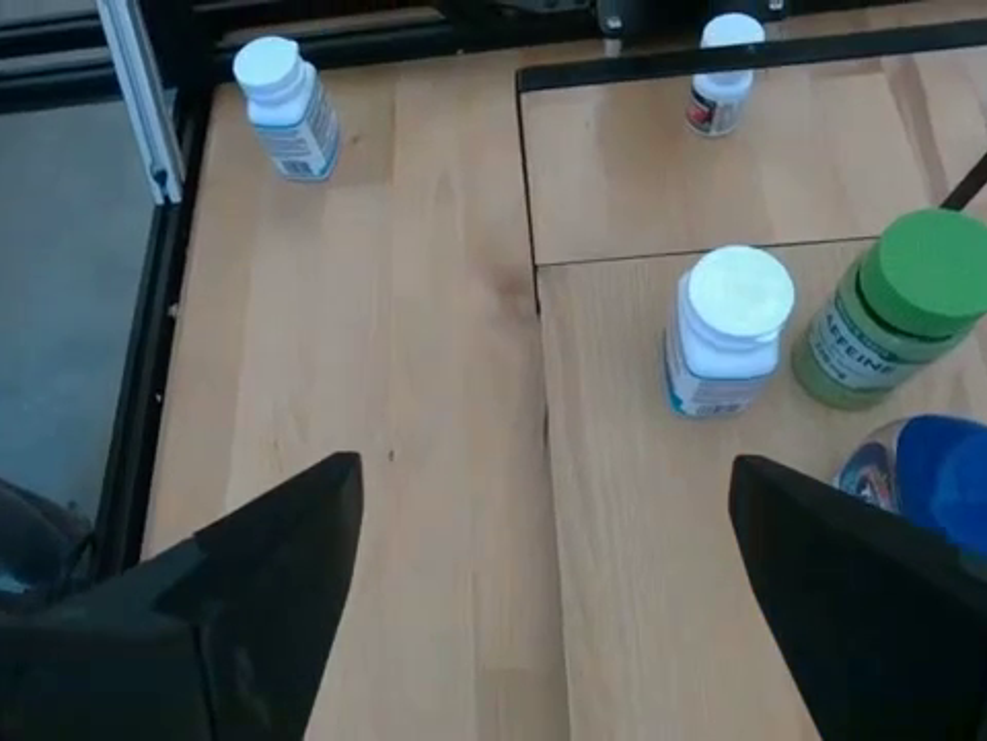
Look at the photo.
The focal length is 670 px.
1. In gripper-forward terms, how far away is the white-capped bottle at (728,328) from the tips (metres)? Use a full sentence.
Measured along the approach axis, the fingertips are short of the white-capped bottle at (728,328) by 0.144 metres.
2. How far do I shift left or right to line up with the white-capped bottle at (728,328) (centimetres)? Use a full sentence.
For the fingers to line up with the white-capped bottle at (728,328), the hand should shift 8.2 centimetres right.
